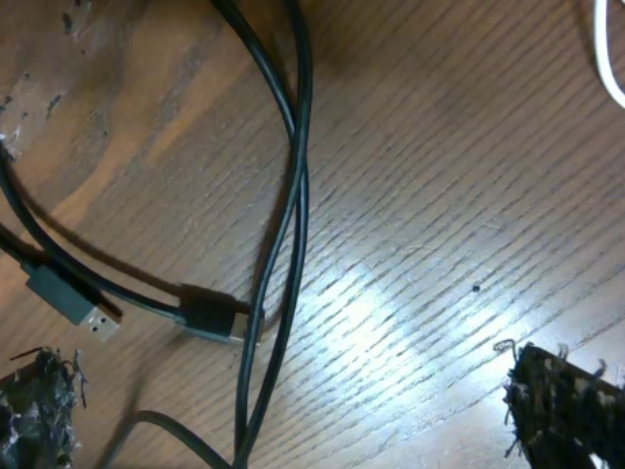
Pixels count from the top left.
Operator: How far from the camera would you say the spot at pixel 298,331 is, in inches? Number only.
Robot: 7.1
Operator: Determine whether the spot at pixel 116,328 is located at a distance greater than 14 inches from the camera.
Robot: No
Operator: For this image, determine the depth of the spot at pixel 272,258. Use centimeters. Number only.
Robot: 16.5
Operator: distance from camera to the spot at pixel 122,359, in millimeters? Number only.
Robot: 187
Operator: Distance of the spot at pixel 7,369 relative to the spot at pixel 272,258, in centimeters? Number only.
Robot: 13.7
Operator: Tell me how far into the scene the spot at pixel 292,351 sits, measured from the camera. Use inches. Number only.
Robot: 7.2
